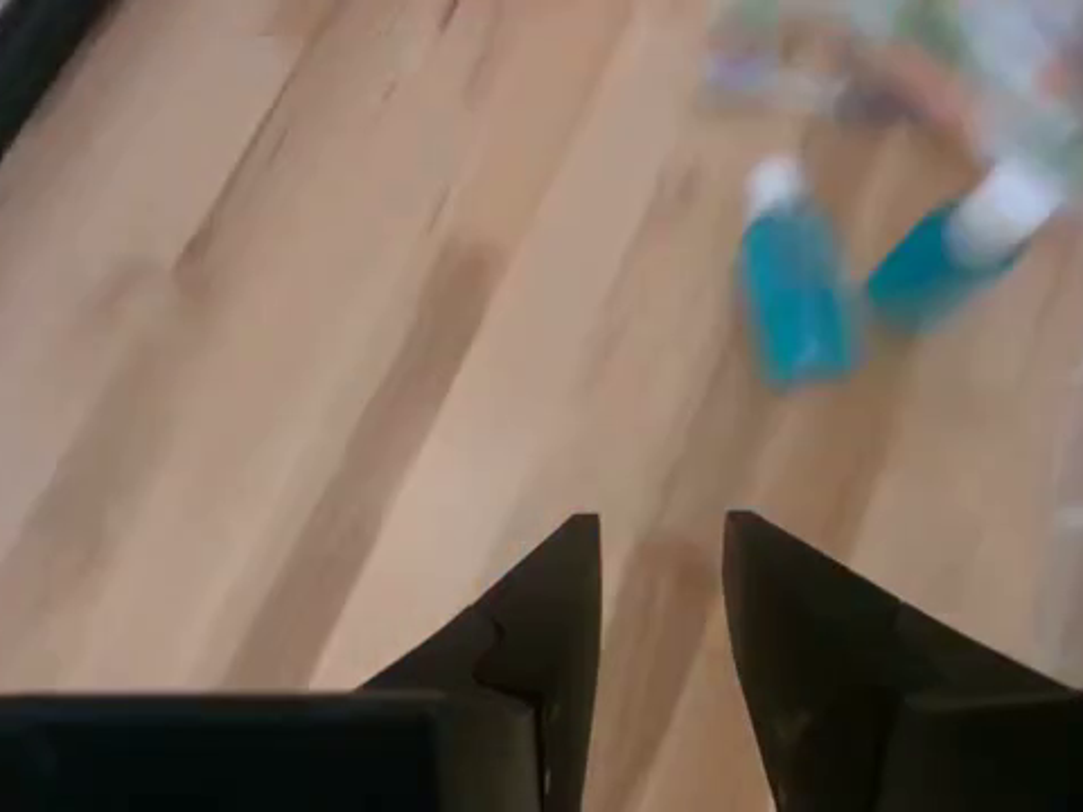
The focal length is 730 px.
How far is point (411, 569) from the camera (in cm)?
28.4
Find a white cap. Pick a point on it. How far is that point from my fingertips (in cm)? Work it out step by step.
Where the fingertips would meet: at (670, 541), depth ~ 11.0 cm
White cap: at (1016, 199), depth ~ 22.6 cm
Forward = object depth - fingertip depth = 22.6 - 11.0 = 11.6 cm
Right of the fingertips ~ 11.9 cm
Down from the fingertips ~ -8.6 cm
Straight-line distance = sqrt(forward**2 + right**2 + down**2) = sqrt(11.6**2 + 11.9**2 + (-8.6)**2) = 18.7 cm
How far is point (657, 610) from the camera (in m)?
0.283
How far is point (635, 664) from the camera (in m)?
0.278
